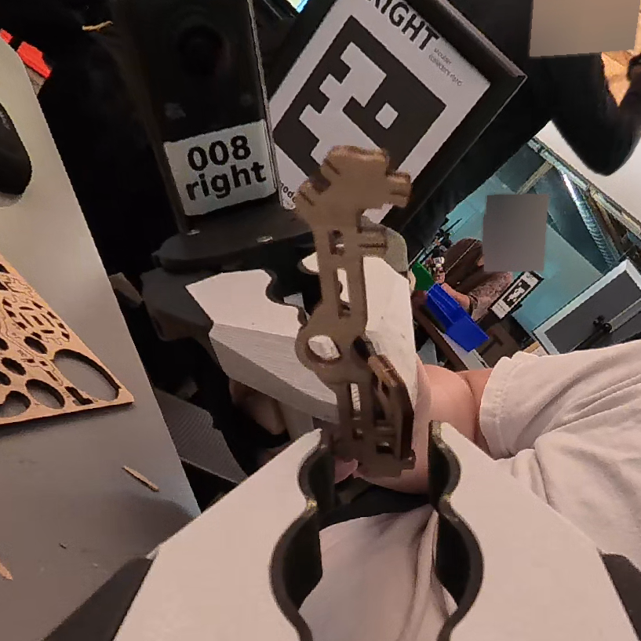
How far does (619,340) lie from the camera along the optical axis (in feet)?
5.359

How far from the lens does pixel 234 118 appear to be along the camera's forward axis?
26.5 centimetres

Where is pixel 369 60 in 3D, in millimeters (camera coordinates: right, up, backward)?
(60, 257, -769)

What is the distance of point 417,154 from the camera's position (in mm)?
735

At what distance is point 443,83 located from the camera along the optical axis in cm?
72.8

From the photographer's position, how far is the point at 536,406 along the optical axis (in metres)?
0.434

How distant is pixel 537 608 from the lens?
7.5 centimetres

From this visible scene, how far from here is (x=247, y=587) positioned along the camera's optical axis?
0.275 ft

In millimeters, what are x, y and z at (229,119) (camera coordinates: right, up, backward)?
(-31, 67, -264)

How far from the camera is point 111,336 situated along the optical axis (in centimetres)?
35.4

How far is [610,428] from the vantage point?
0.373m
